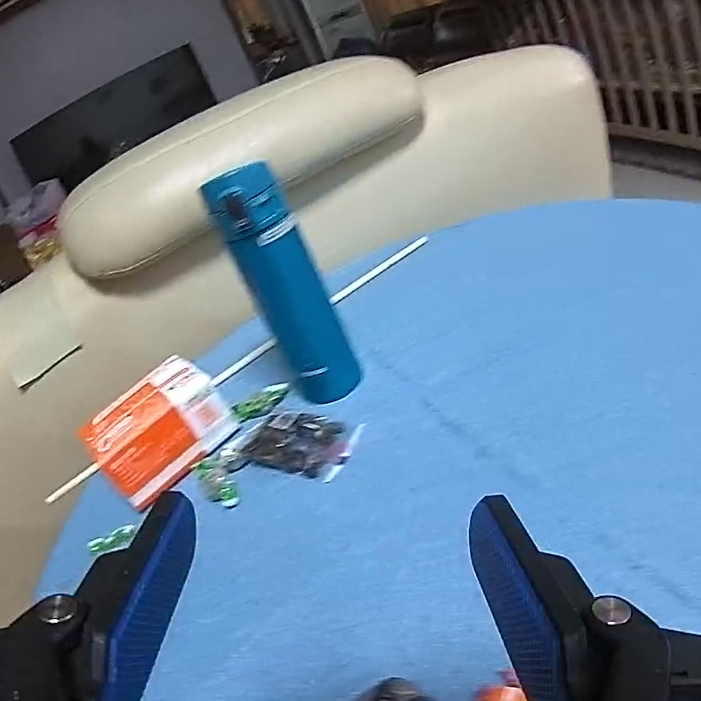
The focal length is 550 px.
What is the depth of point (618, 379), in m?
0.362
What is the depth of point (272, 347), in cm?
58.3
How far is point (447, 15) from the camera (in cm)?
270.1
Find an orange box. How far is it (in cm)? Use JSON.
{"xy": [146, 441], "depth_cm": 42.2}
